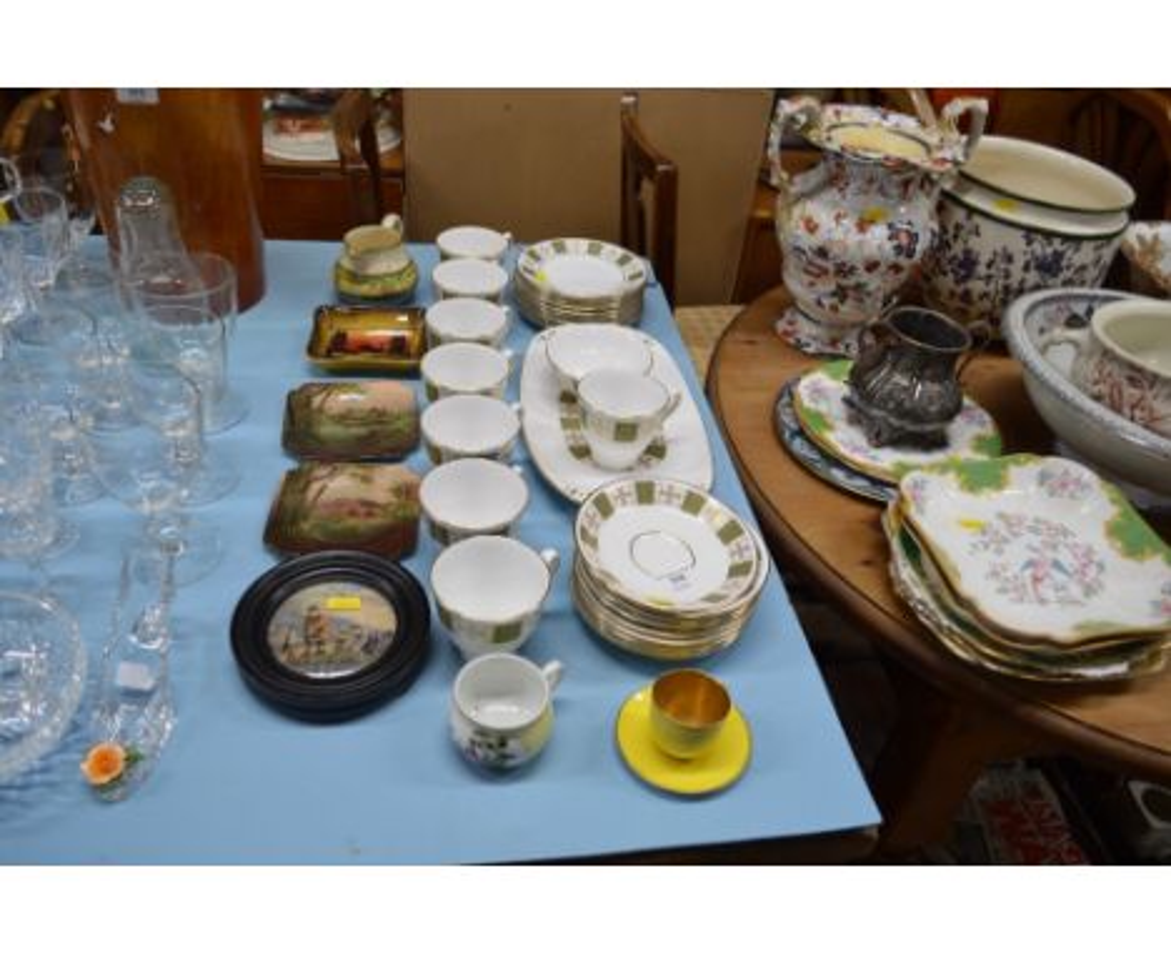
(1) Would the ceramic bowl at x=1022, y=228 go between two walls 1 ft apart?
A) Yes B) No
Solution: A
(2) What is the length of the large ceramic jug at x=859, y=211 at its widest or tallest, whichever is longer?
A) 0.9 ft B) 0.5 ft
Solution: A
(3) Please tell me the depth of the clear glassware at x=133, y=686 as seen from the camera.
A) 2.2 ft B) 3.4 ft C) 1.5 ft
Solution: B
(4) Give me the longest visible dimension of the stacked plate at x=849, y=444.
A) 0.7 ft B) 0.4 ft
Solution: A
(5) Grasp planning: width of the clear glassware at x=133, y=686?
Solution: 0.2 ft.
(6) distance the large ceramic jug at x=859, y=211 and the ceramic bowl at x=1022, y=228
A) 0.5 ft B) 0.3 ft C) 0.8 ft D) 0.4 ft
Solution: A
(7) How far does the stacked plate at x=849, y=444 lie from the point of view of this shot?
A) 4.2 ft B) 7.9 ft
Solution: A
